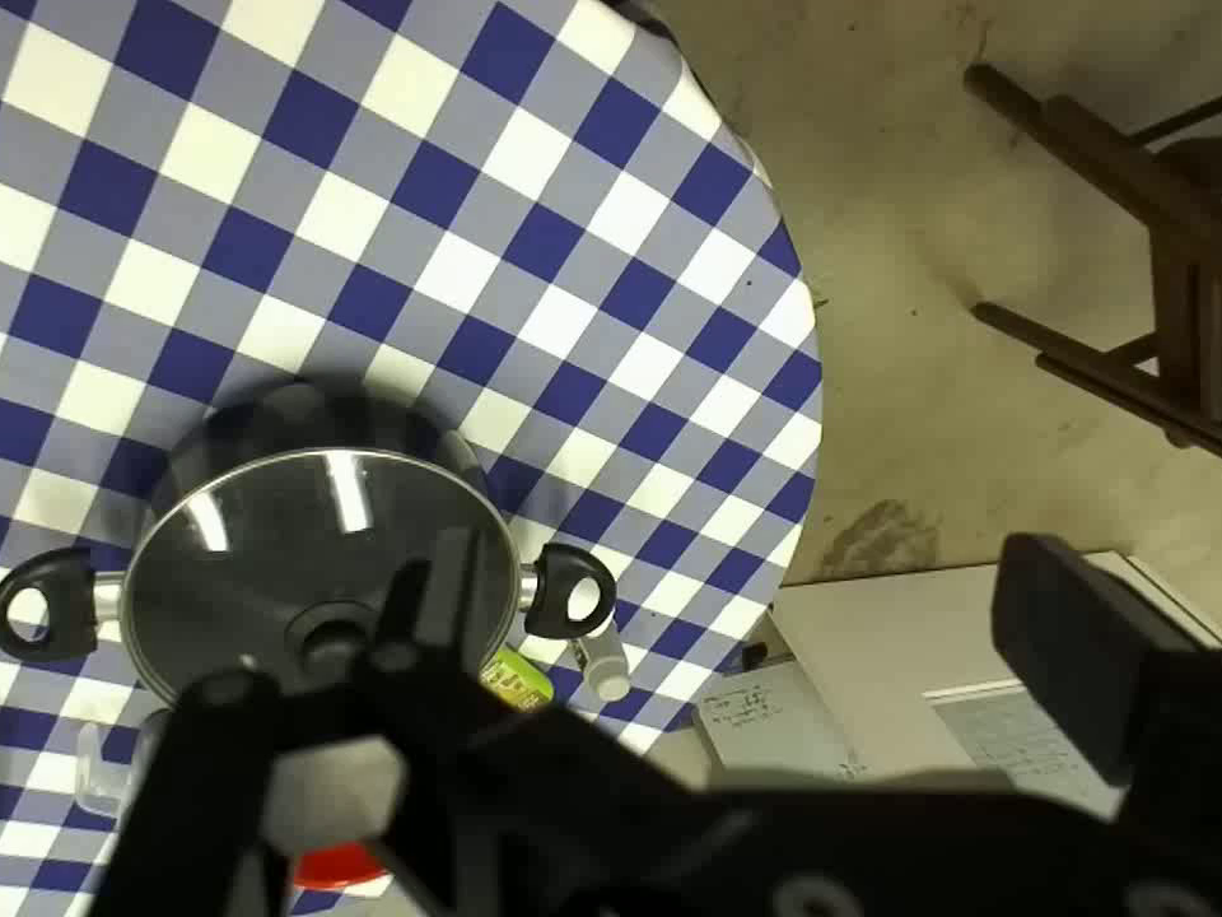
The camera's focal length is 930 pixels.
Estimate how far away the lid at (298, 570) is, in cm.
55.0
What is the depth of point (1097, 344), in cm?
179.6
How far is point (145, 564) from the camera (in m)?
0.542
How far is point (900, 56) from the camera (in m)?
1.385
